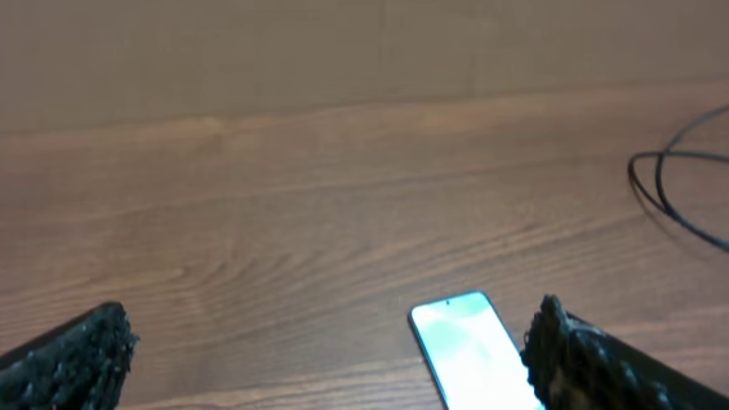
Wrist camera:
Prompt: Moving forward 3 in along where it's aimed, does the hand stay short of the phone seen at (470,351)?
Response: yes

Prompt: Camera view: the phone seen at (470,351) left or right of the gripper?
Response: right

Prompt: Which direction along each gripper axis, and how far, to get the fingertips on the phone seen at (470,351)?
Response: right by 4.3 in / down by 8.1 in / forward by 6.9 in

